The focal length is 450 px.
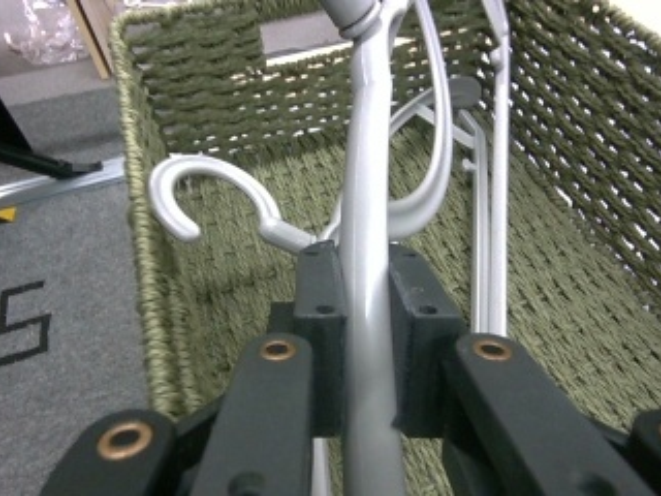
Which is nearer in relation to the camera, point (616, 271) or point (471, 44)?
point (616, 271)

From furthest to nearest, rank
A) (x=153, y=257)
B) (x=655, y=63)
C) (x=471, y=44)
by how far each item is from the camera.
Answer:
1. (x=471, y=44)
2. (x=655, y=63)
3. (x=153, y=257)

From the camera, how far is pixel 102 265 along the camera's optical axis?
3.418 feet

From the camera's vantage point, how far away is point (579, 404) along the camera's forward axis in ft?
0.75

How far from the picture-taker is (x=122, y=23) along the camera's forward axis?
23.9cm

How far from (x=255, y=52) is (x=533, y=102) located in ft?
0.62

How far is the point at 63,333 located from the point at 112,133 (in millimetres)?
666

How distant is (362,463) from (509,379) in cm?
3.2

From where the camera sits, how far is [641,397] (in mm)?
230

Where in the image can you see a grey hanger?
[368, 207]

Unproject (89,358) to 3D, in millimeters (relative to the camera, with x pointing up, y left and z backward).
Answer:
(-226, 493, -902)

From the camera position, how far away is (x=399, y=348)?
0.274 ft

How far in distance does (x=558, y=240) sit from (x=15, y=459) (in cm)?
95.2

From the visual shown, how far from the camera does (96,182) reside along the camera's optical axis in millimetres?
1199

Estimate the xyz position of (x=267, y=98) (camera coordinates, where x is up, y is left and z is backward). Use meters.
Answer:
(0.104, 0.044, -0.309)

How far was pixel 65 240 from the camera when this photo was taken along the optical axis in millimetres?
1085

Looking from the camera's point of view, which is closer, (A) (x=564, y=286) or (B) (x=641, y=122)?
(B) (x=641, y=122)

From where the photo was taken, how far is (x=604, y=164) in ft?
0.87
